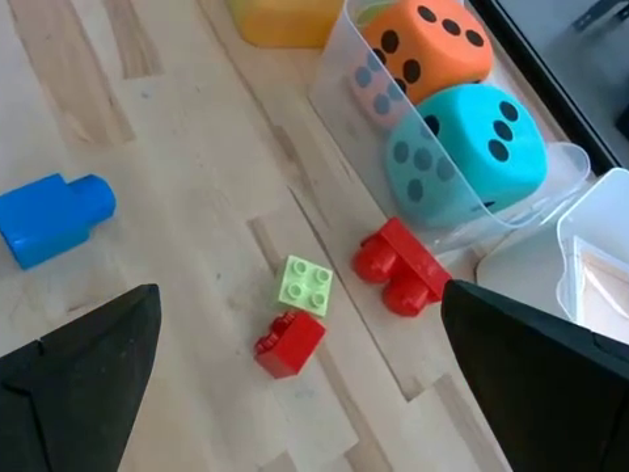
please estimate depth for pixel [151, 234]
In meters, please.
Pixel [151, 234] sits about 0.255 meters away.
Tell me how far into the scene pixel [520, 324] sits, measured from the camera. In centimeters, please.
The camera is 8.4 centimeters from pixel [520, 324].
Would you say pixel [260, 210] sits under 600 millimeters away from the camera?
yes
